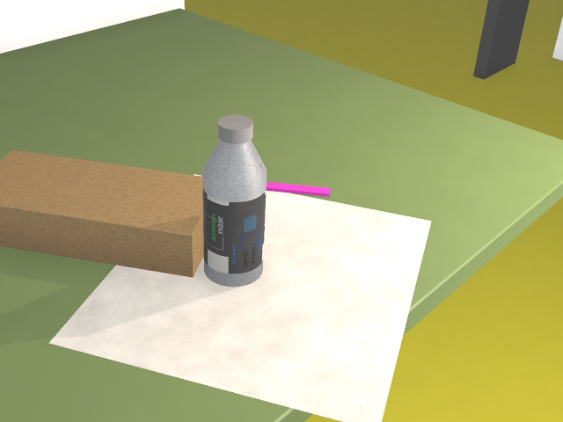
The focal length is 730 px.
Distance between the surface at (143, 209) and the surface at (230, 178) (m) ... 0.116
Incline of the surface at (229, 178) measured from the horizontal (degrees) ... 64
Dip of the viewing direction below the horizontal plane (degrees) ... 32
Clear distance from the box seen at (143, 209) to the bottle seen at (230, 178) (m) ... 0.005
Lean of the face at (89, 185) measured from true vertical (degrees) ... 90
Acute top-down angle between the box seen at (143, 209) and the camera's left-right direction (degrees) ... 11
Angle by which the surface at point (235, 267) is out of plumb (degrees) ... 0
